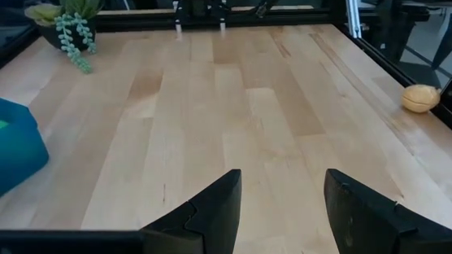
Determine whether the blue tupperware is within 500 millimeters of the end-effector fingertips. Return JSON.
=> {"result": true}
